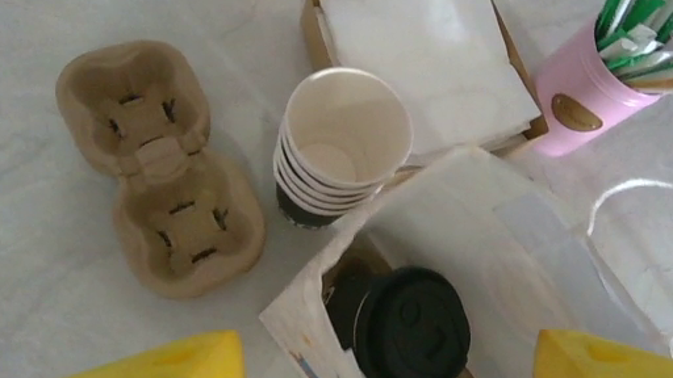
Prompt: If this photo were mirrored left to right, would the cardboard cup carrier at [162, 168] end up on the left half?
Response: no

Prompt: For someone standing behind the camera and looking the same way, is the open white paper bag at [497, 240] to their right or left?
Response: right

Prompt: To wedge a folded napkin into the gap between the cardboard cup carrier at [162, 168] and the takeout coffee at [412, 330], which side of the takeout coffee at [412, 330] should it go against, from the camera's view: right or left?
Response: left

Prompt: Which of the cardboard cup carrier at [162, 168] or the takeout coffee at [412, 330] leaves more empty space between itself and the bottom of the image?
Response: the cardboard cup carrier

